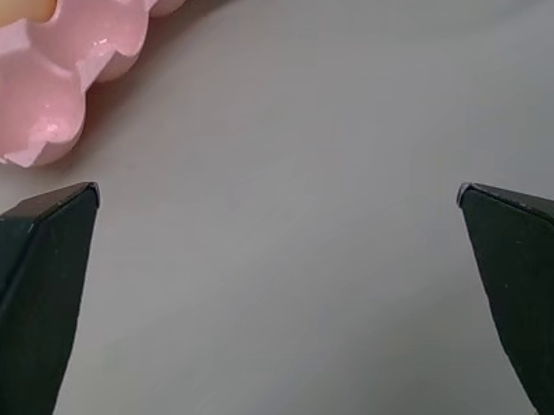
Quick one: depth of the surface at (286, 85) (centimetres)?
Maybe 22.5 cm.
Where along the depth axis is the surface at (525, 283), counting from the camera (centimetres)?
The camera is 8.7 cm from the surface at (525, 283).
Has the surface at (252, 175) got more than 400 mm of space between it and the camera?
nope
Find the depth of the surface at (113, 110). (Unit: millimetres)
Estimated at 222 mm.
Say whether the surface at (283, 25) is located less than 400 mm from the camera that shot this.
yep
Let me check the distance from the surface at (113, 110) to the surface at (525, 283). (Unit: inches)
Somewhere around 7.1 in.
